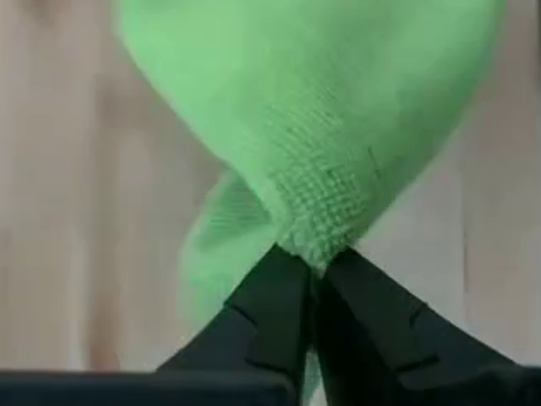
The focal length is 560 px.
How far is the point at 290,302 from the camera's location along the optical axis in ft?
0.247

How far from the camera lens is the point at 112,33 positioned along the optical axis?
23.9 centimetres

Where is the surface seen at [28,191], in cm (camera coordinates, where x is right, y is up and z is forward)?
(-10.2, 0.5, 23.2)

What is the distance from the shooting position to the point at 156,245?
0.242 meters

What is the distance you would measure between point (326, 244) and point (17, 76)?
0.189 m

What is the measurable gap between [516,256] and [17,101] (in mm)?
243

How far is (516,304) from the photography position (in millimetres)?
275

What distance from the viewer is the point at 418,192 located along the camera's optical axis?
0.266m

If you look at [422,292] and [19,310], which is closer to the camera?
[19,310]

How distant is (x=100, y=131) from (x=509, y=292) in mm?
208

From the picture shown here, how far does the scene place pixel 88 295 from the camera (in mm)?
237

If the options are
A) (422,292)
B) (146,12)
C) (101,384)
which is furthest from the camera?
(422,292)

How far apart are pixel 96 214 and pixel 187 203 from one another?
0.039 meters

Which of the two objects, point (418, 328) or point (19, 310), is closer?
point (418, 328)

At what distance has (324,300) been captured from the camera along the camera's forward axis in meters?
0.085

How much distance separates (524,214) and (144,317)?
0.620 ft

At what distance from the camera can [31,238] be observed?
0.763ft

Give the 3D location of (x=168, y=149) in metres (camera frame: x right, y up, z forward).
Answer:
(-0.045, 0.024, 0.244)

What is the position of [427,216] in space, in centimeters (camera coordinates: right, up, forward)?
(7.5, -0.6, 26.7)

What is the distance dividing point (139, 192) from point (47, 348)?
0.075 meters

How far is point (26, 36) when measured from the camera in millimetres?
233

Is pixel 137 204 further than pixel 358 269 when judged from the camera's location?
Yes

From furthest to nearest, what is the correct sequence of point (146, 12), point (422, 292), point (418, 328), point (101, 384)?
1. point (422, 292)
2. point (146, 12)
3. point (418, 328)
4. point (101, 384)
